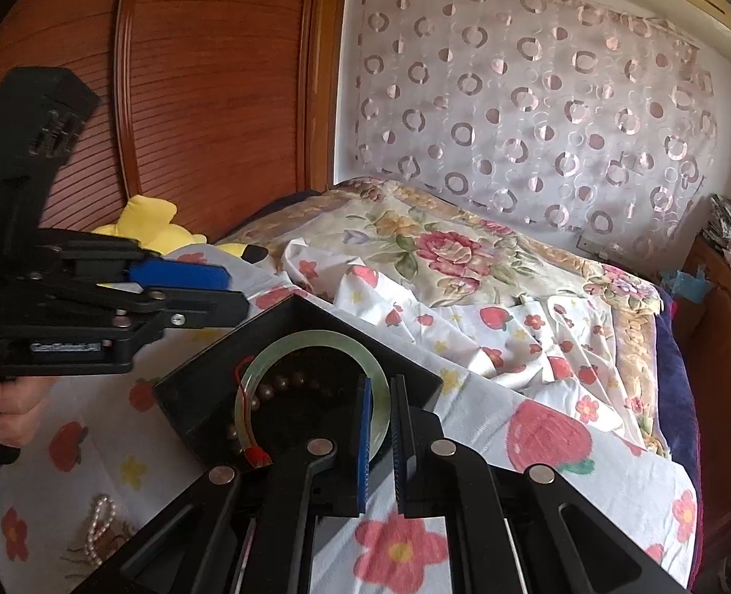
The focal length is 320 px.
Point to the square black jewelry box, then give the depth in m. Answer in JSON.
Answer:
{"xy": [300, 372], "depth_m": 0.219}

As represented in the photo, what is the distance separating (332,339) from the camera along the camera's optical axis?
0.14 meters

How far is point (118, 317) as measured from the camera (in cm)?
8.6

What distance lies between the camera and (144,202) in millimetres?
511

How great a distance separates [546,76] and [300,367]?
1898mm

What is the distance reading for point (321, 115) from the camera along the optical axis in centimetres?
185.9

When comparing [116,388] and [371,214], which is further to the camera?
[371,214]

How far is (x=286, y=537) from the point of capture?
4.8 cm

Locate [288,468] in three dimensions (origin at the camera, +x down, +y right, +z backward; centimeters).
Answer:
(4.3, -2.0, -6.9)

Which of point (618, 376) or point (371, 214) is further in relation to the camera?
point (371, 214)

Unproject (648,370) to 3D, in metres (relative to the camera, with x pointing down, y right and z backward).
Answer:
(0.188, 0.747, -0.569)

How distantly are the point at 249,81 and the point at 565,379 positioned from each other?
1190mm

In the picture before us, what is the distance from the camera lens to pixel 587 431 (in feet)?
0.64

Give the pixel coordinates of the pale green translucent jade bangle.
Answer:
(305, 344)

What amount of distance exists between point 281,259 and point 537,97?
1623 millimetres

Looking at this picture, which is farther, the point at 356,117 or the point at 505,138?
the point at 356,117

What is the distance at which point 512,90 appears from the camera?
1353mm

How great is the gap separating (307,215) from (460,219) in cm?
58.4

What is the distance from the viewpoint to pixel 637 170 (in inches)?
45.69
